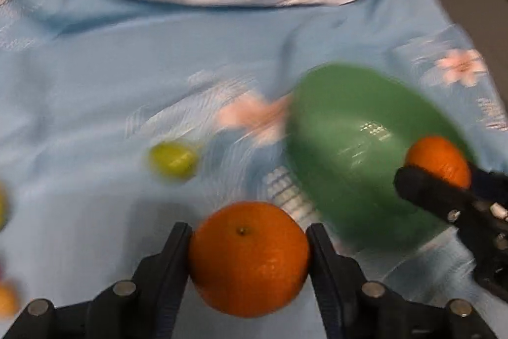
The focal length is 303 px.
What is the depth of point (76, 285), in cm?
17.6
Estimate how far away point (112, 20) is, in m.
0.42
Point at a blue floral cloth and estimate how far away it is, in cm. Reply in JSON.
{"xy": [63, 108], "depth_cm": 27.2}
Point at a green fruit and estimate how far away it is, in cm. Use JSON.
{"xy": [172, 159], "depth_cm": 24.5}
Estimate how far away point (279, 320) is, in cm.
19.2
